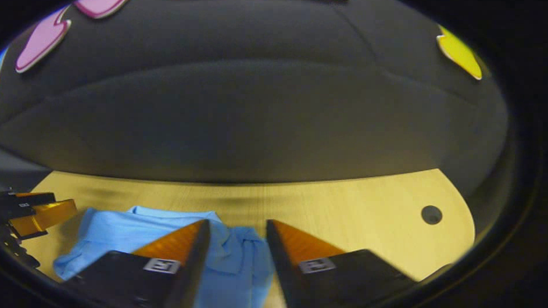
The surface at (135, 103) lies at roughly 14.8 cm from the camera.
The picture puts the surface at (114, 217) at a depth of 19.5 cm.
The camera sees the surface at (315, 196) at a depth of 30.1 cm.
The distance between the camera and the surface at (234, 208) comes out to 27.6 cm.
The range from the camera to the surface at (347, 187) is 31.7 cm.
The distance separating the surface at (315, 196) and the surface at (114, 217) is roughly 37.7 cm.
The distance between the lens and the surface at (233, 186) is 31.9 cm.
